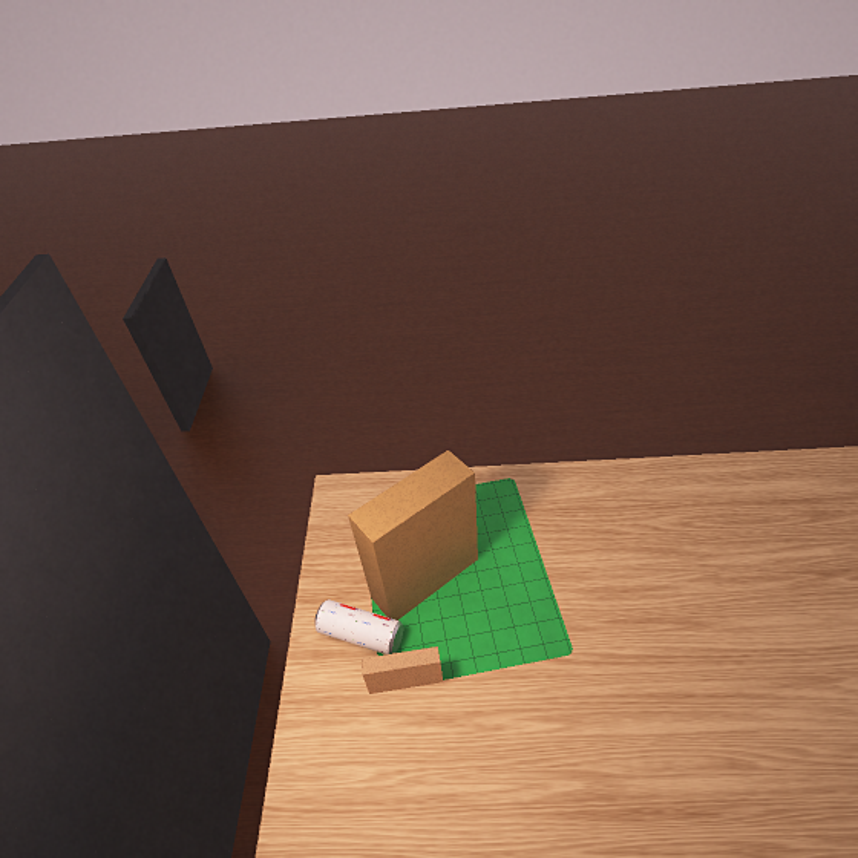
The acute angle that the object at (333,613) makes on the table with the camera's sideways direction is 20°.
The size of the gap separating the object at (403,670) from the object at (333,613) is 2.1 cm.
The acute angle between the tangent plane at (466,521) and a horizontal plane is 90°.
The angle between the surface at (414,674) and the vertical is 0°.
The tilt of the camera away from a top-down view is 44°.
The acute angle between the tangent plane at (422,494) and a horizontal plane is 0°.
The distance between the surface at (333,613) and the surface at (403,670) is 15.2 cm.
